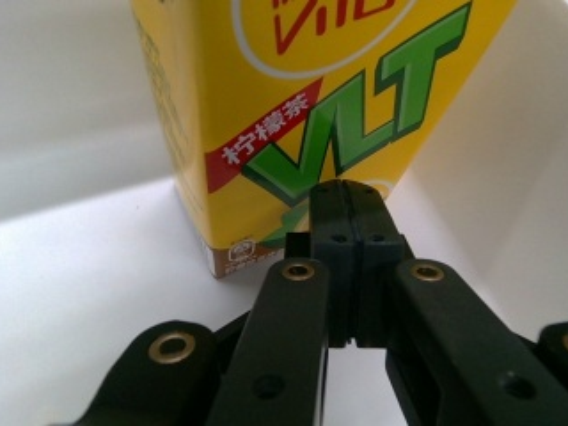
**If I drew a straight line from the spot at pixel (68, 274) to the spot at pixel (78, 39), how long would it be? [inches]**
2.7 inches

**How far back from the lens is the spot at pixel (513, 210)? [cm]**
11.3 centimeters

